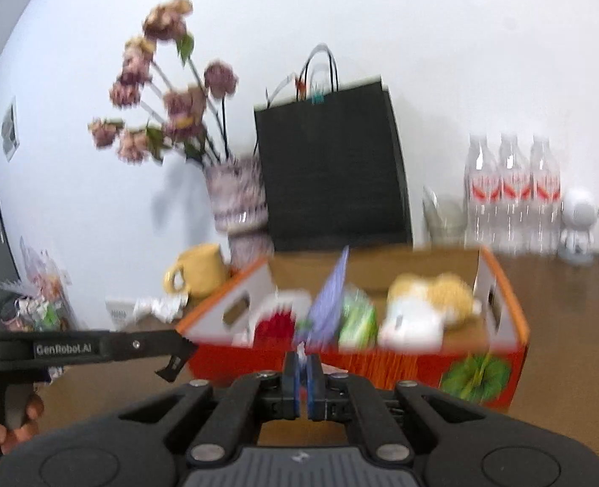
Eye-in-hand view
(1) Compute the depth of the spot at pixel 366,343 in camera coordinates.
Solution: About 27.8 cm from the camera.
(2) The spot at pixel 214,379 or the spot at pixel 522,222: which one is farther away from the camera?
Solution: The spot at pixel 522,222, by depth.
(3) I need to know if the spot at pixel 488,63 is closer than 32 cm to the camera. Write 1 for yes and 0 for no.
Solution: 0
